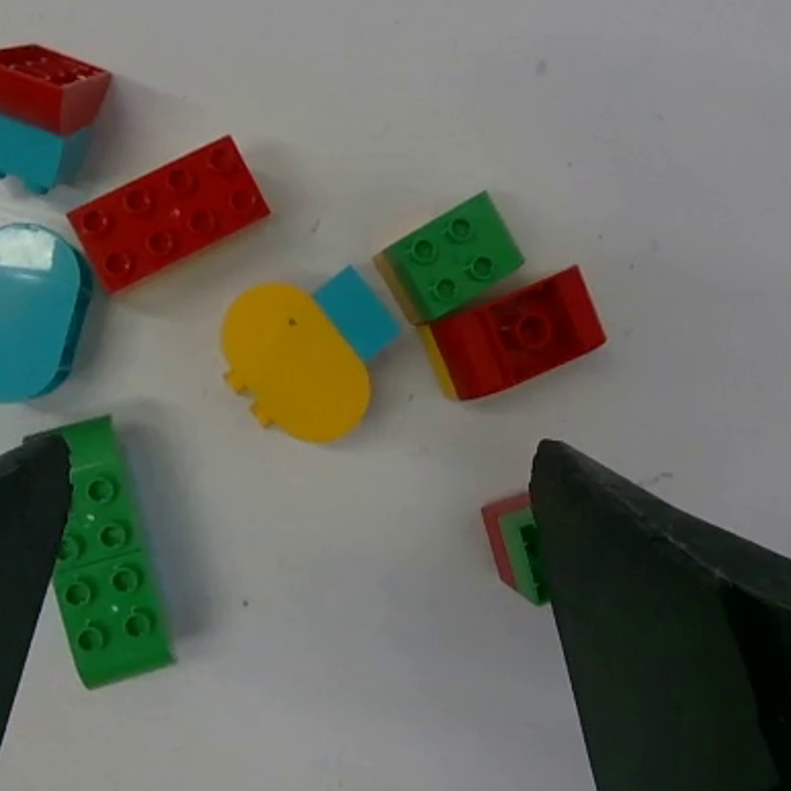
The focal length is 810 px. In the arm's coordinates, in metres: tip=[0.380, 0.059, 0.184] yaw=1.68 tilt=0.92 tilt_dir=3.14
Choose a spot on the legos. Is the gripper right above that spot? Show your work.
Legos: pixel (294, 363)
Where the gripper would land: (258, 420)
Error right in the image ≈ 0.012 m
Error up in the image ≈ 0.020 m
Image right, in the arm's axes = (cos(yaw), sin(yaw)) = (cos(1.68), sin(1.68)) = (-0.109, 0.994)
Image up, in the arm's axes = (-sin(yaw), cos(yaw)) = (-0.994, -0.109)
Move = error right × image right + error up × image up = 0.012 × (-0.109, 0.994) + 0.020 × (-0.994, -0.109) = (-0.021, 0.010) m
Target = tip + move = (0.380, 0.059) + (-0.021, 0.010) = (0.359, 0.069) m
Length of the move = √((-0.021)² + 0.010²) = 0.023 m
Lined up (within 0.02 m)? 0.023 ≥ 0.02, so no
